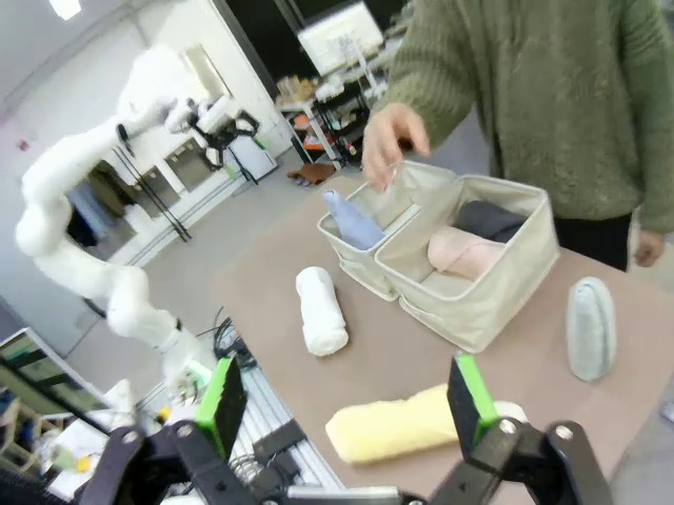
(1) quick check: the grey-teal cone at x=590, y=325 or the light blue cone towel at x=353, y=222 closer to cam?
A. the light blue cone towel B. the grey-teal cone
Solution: B
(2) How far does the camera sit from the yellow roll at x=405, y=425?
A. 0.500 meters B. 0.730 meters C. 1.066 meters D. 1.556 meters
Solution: A
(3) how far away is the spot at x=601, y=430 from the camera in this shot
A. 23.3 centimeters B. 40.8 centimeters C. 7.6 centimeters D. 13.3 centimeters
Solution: B
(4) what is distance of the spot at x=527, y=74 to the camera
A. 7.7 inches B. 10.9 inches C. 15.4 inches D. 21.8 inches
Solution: D
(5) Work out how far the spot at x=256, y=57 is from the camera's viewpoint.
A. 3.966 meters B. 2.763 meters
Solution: A
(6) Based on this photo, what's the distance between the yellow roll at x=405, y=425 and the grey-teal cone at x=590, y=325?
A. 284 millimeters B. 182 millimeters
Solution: A
